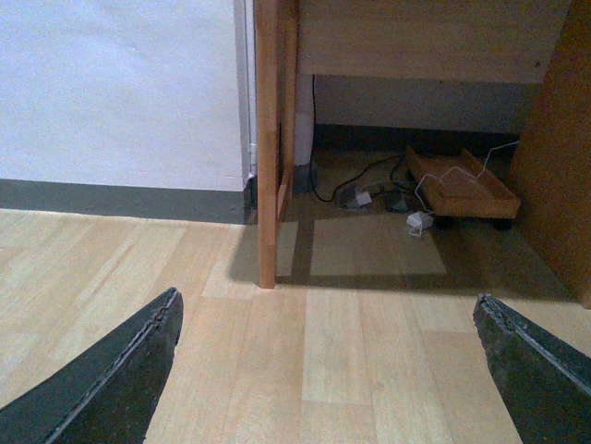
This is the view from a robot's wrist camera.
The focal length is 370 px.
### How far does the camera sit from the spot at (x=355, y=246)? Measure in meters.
1.026

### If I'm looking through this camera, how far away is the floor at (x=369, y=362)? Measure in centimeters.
69.2

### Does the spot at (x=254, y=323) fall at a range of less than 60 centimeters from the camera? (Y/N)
N.

